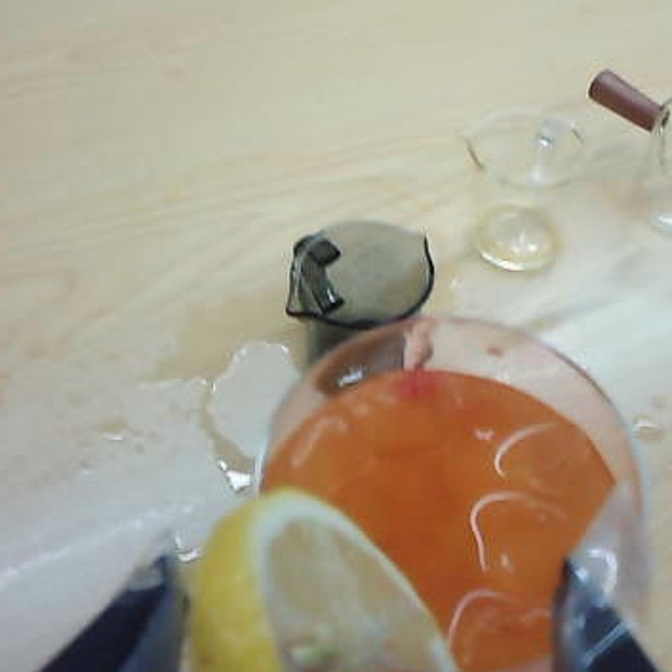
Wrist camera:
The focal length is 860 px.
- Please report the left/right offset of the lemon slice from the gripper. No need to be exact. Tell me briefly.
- Best guess: 1 cm to the left.
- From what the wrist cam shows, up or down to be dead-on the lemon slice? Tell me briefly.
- Move down in the image.
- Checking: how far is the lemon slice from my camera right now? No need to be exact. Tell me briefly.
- Depth: 11 cm.
